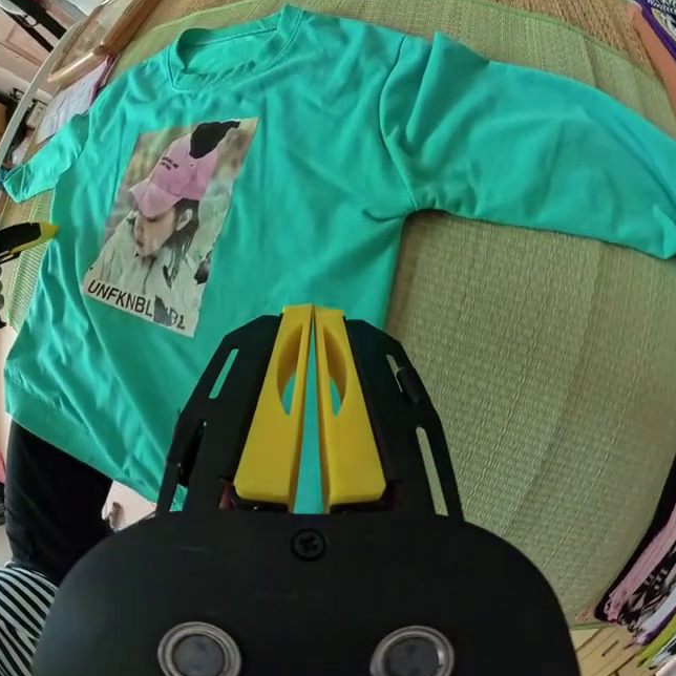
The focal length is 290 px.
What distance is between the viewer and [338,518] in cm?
5.2

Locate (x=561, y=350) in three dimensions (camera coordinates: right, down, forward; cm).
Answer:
(21.5, 1.5, 24.1)

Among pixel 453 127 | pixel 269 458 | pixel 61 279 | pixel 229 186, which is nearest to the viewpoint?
pixel 269 458

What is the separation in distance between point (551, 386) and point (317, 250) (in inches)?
10.53

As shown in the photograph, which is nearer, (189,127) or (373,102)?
(373,102)

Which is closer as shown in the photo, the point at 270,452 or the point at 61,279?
the point at 270,452

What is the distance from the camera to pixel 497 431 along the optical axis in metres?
0.254

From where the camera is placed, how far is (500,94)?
0.800ft

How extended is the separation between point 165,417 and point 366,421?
34.0cm

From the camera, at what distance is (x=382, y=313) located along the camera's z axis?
27.6 cm

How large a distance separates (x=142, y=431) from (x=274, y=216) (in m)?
0.323

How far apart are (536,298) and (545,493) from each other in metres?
0.197

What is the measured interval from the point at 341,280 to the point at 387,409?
0.215 metres

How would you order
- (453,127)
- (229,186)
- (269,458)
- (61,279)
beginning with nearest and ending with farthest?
(269,458), (453,127), (229,186), (61,279)

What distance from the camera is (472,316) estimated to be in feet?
0.862

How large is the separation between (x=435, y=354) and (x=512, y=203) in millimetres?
169

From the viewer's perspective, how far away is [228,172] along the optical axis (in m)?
0.315

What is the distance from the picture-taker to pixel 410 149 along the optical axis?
10.34 inches

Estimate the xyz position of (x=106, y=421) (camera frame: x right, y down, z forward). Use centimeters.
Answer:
(-33.3, 12.9, 34.0)

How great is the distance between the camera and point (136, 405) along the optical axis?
0.325 meters

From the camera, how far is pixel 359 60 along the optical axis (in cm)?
27.3

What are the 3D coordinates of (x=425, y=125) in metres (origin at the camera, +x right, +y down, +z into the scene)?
(0.097, -0.219, 0.255)

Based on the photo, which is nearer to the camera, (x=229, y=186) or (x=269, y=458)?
(x=269, y=458)
